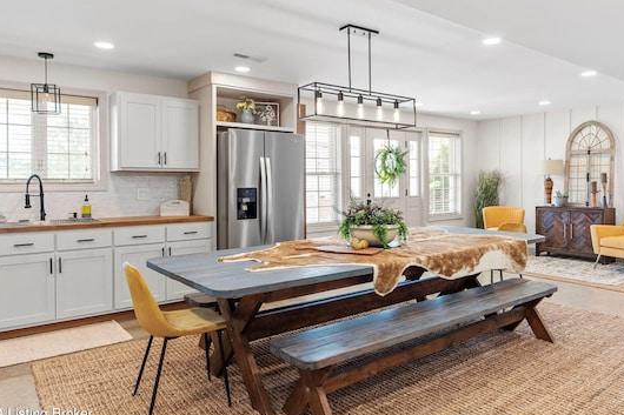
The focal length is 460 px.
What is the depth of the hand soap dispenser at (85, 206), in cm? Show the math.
Opposite edges: (86, 194), (86, 218)
Real span ~ 24.2 cm
Span in the image = 218 - 194 = 24 px
Depth = focal length * real span / span in the image = 460 * 24.2 / 24 = 463.8 cm
